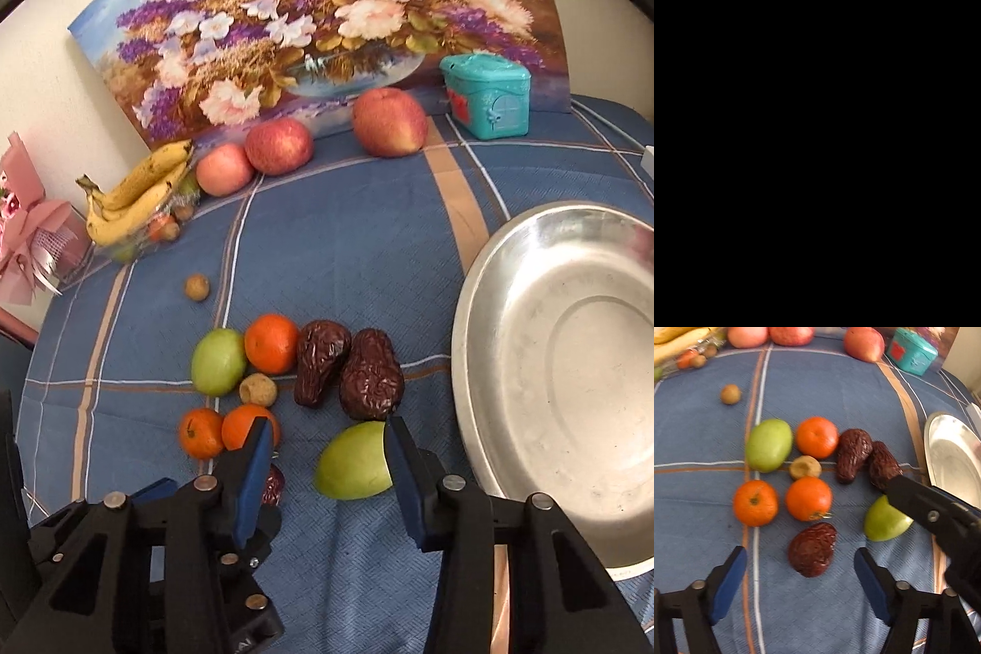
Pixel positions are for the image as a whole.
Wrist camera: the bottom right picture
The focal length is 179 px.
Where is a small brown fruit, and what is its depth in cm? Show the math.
Location: (804, 468)
Edges: (788, 469), (820, 465)
Size in pixels = sqrt((820 - 788)^2 + (469 - 465)^2) = 32 px
Physical size: about 2.8 cm
Depth = focal length * physical size / size in pixels = 179 * 2.8 / 32 = 15.7 cm
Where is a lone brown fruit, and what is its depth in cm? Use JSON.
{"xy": [730, 394], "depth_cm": 16.7}
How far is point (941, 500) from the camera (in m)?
0.061
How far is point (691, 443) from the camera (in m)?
0.165
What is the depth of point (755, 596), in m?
0.132
